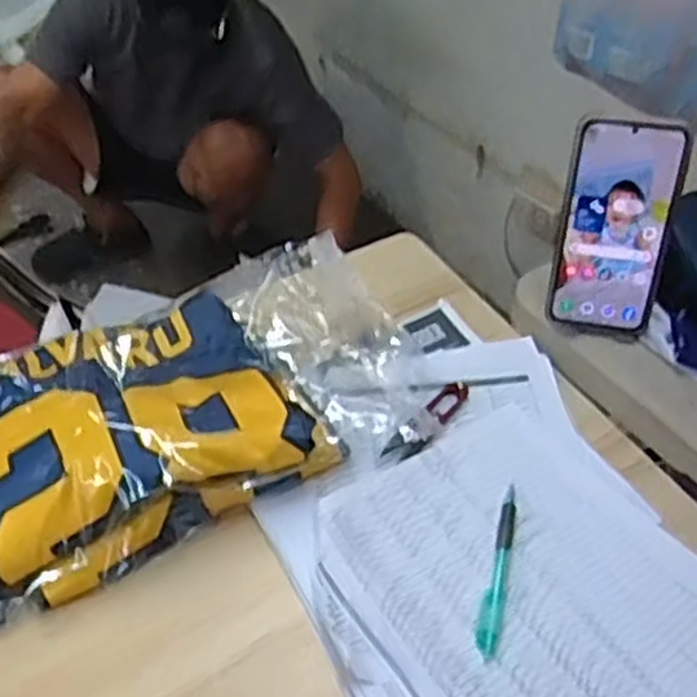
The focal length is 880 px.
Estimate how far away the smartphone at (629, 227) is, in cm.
67.3
